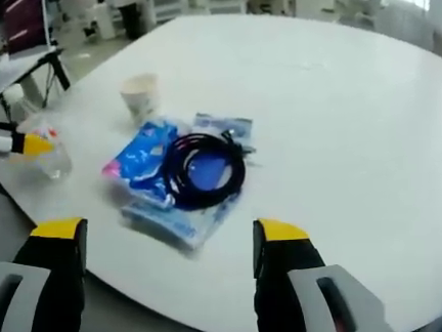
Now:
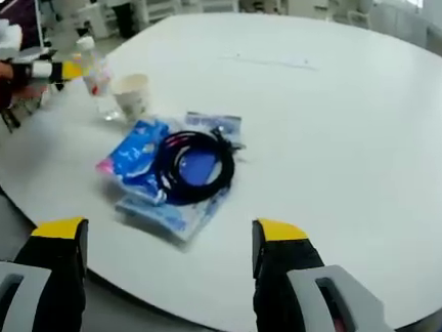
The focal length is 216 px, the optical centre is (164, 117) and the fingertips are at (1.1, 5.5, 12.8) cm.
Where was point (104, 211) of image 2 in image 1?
[111, 216]
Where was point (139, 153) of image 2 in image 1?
[147, 155]
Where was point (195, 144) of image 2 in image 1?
[205, 148]
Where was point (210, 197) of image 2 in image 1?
[219, 202]
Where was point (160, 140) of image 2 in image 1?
[168, 143]
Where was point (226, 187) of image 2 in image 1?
[236, 192]
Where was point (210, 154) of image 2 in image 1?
[220, 157]
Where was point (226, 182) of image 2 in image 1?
[236, 187]
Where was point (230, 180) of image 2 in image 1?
[240, 185]
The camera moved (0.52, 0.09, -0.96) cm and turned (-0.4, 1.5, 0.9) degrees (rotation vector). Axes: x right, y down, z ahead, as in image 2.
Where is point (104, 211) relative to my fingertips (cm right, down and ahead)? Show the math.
Match in image 1: (111, 216)
Lens distortion: too large to triangulate
Depth by eye ≈ 28.0 cm
Right of the camera ≈ -8.5 cm
Down from the camera ≈ 13.4 cm
Offset = (right, down, depth) − fingertips = (-8.5, 13.4, 28.0) − (1.1, 5.5, 12.8) = (-9.6, 7.9, 15.2) cm
Between the fingers? no
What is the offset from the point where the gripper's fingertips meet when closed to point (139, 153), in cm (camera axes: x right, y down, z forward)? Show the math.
Match in image 1: (147, 155)
Lens distortion: small
Without the rotation = (147, 155) rotated by (0.4, -1.5, -0.9) degrees = (142, 154)
Parallax in x = 142 − 139 = 3 px, too small to triangulate
Depth by eye ≈ 32.7 cm
Right of the camera = (x − centre x) × depth / focal length = (139 − 164) × 32.7 / 216 = -3.8 cm
Down from the camera = (y − centre y) × depth / focal length = (153 − 117) × 32.7 / 216 = 5.5 cm
Offset = (right, down, depth) − fingertips = (-3.8, 5.5, 32.7) − (1.1, 5.5, 12.8) = (-4.9, 0.0, 19.9) cm
Between the fingers? no
